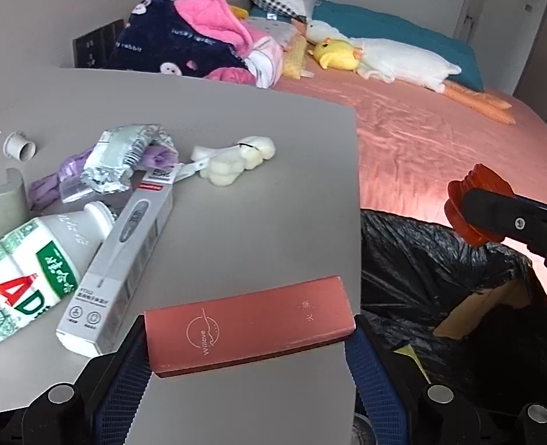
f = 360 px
Looking from the camera, how much further away is the point at column 280, row 65 than the point at column 529, row 211 in inches? Answer in JSON.
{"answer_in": 36.2}
What's the range from the camera to the point at column 298, row 76 in inches? Answer in JSON.
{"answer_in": 50.2}
From the camera, how far is the point at column 201, row 166 in inches? Answer in JSON.
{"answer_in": 11.8}
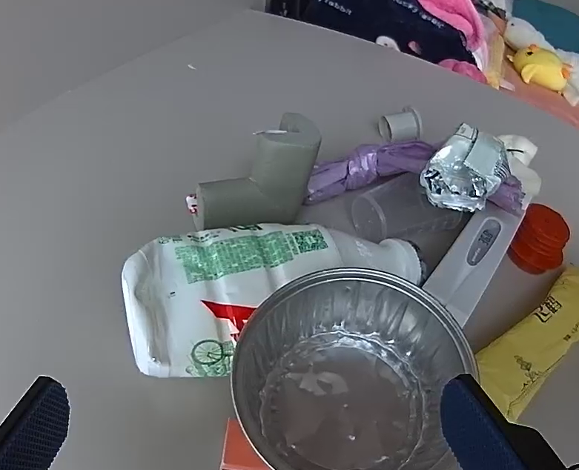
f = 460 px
Looking from the camera, how much further away is the point at column 558, row 8 than the point at column 294, row 25 in inches? Answer in JSON.
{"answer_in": 42.9}
What's the range from the camera to the point at column 483, row 423 in inches? Answer in JSON.
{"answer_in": 3.3}
From the camera, how far is the point at column 209, row 221 in inches? Answer in JSON.
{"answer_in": 9.1}
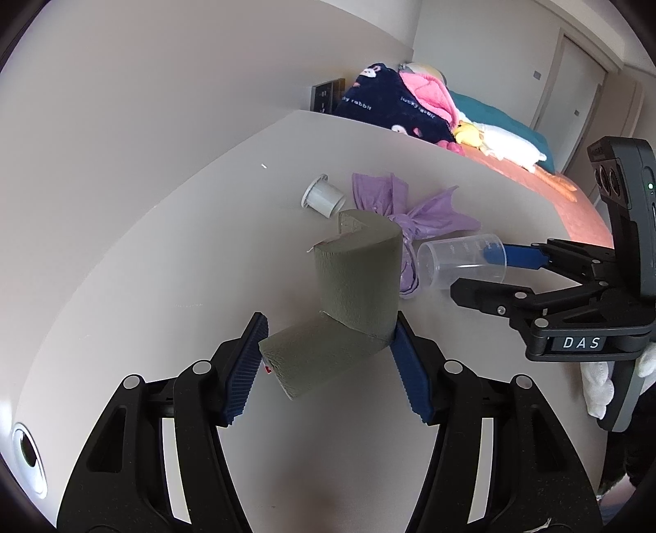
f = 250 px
Looking from the camera, how much further away is the point at column 320, row 163 than the point at column 170, row 150 in inches? Answer in JSON.
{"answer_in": 2.9}
What's the range from the camera to the point at column 299, row 167 in inches? Answer in JSON.
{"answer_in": 9.8}
From the camera, how far is the point at column 367, row 427 in inches? Answer in JSON.
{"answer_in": 4.2}
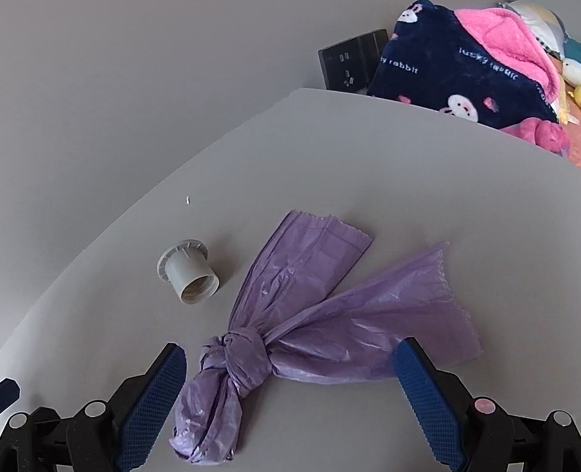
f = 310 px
Looking from the camera, how much further away is the point at column 352, row 236 than the point at column 357, row 431 in inches? Answer in JSON.
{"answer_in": 2.3}
What's the range from the camera to the point at column 406, row 430 in inches? Answer in JSON.
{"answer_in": 3.8}
From the camera, how far is the point at column 337, row 452 in inches? Answer in JSON.
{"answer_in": 3.8}
